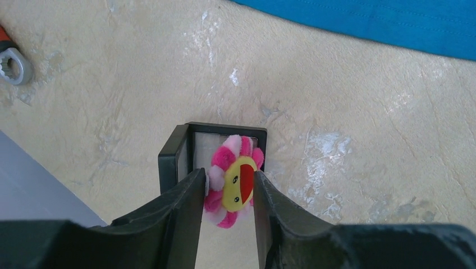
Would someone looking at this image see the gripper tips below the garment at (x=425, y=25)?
yes
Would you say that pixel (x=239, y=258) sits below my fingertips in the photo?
yes
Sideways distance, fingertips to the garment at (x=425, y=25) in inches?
5.1 inches right
